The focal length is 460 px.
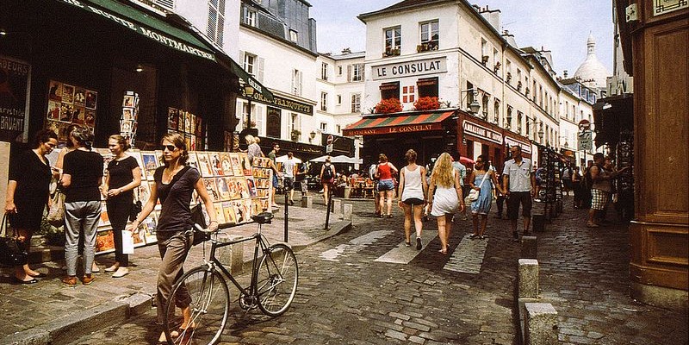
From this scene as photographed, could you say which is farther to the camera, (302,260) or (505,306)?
(302,260)

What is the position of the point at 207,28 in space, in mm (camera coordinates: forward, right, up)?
(12594, -3734, 3946)

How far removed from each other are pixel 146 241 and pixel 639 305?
694cm

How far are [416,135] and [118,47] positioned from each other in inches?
712

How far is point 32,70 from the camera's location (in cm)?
799

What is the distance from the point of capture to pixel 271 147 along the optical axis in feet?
97.1

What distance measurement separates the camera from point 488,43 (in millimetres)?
28484

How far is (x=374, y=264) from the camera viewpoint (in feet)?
23.1

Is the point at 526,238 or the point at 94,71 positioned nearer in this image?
the point at 526,238

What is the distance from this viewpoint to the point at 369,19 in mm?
26812

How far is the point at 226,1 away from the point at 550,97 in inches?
1471

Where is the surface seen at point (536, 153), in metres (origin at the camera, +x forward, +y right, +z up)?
(39.41, 16.40, 1.58)

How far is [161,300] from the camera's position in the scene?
3.89 m

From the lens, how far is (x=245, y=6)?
28750mm

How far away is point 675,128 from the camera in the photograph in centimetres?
475

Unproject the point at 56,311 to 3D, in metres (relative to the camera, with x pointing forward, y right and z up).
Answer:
(4.36, -2.73, -1.32)

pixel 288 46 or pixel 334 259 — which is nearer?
pixel 334 259

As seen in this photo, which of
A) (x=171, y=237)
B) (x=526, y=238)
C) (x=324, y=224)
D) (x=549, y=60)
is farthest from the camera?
(x=549, y=60)

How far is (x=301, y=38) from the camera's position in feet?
111

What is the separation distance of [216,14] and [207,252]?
849 centimetres

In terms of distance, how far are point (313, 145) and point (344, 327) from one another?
29.8m

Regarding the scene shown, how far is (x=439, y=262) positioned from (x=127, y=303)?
14.7 ft

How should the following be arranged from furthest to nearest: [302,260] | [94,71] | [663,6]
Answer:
[94,71]
[302,260]
[663,6]
